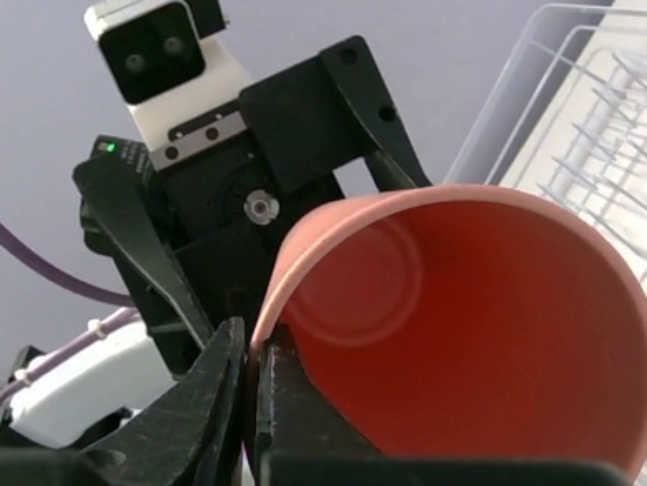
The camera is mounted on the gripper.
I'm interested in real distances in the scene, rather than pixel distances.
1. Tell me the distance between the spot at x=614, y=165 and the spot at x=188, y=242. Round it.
Around 0.48 meters
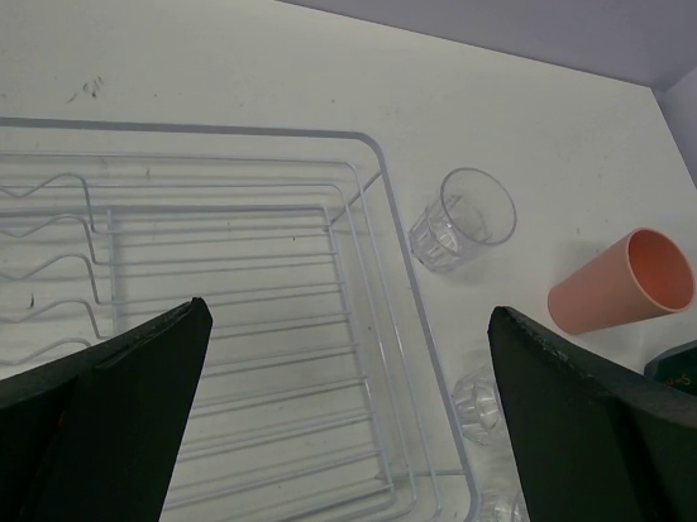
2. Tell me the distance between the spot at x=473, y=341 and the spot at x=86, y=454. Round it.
Around 0.46 meters
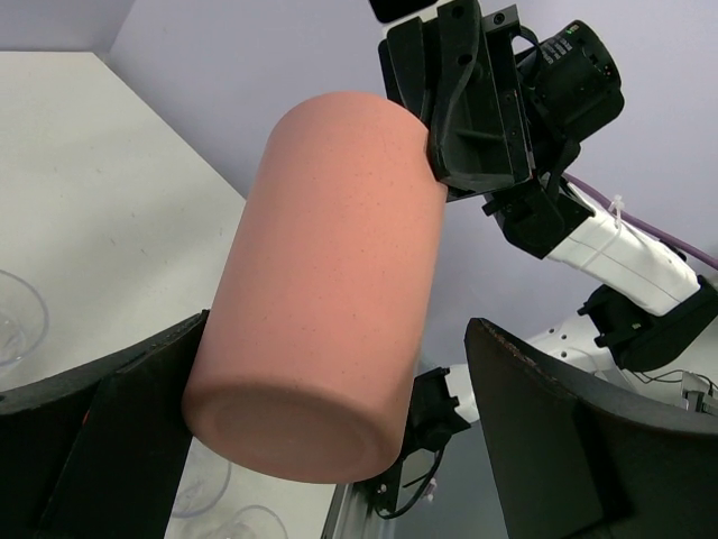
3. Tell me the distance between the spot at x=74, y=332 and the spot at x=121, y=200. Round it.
Around 0.22 meters
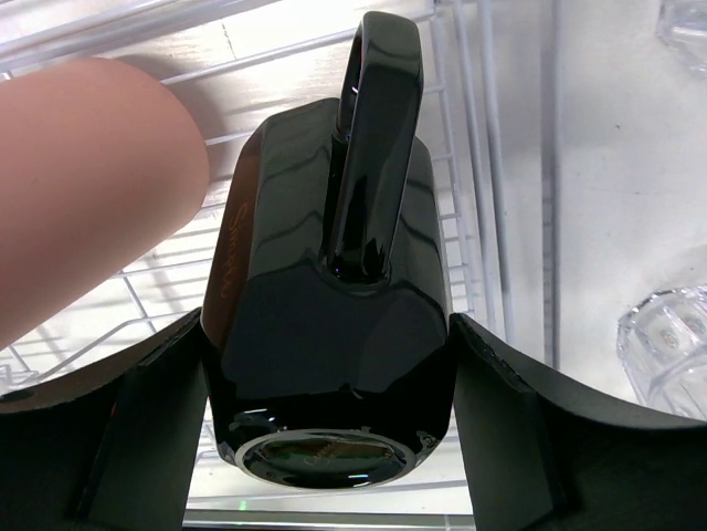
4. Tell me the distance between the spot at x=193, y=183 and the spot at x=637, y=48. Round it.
Around 0.21 meters
